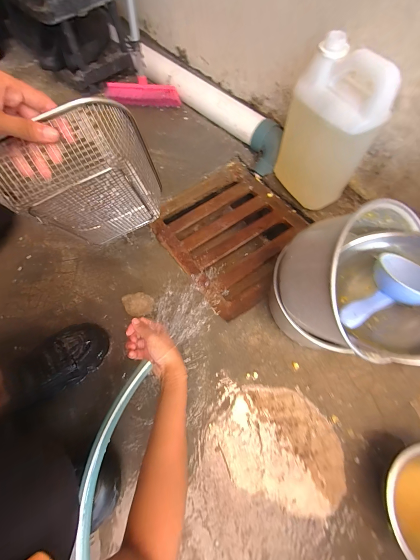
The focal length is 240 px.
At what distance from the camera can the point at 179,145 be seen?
2.640ft

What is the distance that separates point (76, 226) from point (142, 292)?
0.234 m

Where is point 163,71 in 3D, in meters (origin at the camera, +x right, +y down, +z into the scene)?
(-0.162, -0.731, 0.850)

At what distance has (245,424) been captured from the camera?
0.470 metres

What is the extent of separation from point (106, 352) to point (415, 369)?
640mm

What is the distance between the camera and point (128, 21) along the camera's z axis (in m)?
0.949

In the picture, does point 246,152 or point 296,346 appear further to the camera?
point 246,152

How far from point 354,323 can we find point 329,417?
25.7 centimetres

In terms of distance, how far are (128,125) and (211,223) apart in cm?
39.1

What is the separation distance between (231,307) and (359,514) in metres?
0.419

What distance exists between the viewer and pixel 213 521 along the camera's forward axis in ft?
1.335

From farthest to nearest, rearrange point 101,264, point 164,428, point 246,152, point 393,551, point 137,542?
1. point 246,152
2. point 101,264
3. point 393,551
4. point 164,428
5. point 137,542

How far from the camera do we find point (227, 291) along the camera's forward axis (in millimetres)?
602

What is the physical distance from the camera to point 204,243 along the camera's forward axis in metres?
0.655

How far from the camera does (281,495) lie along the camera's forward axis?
16.52 inches

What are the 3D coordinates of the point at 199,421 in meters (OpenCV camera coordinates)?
(-0.020, 0.276, 0.473)

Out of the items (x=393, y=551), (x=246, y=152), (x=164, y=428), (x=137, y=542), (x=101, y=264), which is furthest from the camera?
(x=246, y=152)

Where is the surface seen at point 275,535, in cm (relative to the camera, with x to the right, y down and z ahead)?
(10.7, 42.1, 40.0)

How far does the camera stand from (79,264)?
61.3 cm

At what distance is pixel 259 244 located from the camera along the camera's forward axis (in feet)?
2.156

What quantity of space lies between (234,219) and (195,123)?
0.406 meters

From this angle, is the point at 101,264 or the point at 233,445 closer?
the point at 233,445

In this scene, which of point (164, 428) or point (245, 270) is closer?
point (164, 428)
